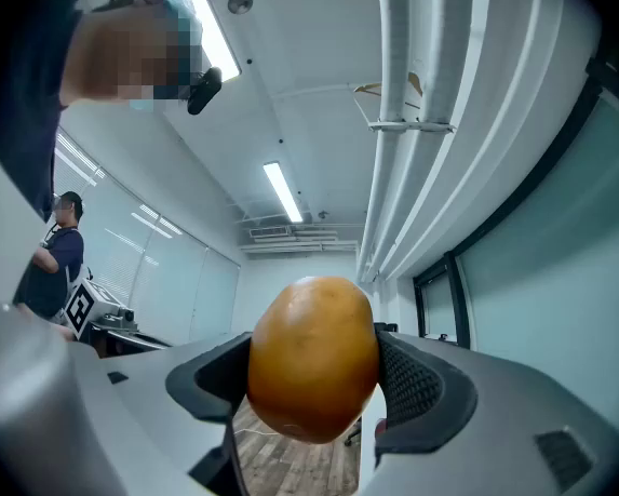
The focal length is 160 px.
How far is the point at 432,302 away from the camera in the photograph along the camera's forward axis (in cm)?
172.6

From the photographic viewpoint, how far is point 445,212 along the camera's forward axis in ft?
3.216

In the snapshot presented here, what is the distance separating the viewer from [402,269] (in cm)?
201.6

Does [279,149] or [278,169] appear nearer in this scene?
[278,169]

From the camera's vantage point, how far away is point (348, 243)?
3.481 meters

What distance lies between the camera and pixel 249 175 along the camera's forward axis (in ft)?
9.070

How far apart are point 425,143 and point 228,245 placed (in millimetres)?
3849

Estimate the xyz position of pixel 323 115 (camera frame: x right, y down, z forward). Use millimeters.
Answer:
(155, -1632, 1692)

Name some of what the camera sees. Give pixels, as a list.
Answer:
- food (312, 358)

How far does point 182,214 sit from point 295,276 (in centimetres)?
267.5

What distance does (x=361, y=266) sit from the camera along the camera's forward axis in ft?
8.045

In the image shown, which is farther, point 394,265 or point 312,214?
point 312,214

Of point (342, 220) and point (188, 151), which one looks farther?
point (342, 220)

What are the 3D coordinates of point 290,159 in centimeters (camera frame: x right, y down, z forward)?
(-32.2, -143.0, 246.4)

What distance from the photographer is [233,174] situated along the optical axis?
8.972 feet

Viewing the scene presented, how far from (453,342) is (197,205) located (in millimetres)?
4214

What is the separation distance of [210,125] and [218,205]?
173.6 centimetres

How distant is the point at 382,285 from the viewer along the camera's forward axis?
3024 mm
